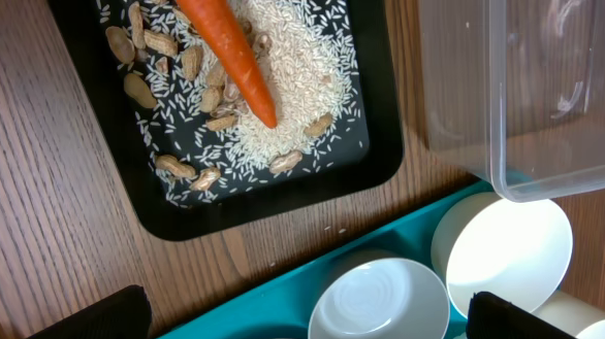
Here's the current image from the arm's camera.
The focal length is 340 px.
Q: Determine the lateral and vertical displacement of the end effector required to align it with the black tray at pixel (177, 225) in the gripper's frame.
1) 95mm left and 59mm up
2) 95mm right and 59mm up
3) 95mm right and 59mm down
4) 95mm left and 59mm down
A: 4
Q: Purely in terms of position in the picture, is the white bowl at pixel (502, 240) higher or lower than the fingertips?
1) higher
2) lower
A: 1
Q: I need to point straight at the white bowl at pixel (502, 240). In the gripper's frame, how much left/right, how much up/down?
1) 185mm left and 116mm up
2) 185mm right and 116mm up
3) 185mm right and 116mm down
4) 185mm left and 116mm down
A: 3
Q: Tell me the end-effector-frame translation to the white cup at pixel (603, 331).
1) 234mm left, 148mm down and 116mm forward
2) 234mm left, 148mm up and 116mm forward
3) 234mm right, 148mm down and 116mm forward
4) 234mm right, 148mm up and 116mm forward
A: 3
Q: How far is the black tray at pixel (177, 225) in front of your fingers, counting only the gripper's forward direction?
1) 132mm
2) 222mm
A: 1
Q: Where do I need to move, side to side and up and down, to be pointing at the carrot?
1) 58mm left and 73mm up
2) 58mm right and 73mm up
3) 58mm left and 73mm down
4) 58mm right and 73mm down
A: 1
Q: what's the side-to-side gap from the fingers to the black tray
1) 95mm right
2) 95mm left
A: 2
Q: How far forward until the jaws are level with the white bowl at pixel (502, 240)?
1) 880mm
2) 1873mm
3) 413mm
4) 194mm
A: 4
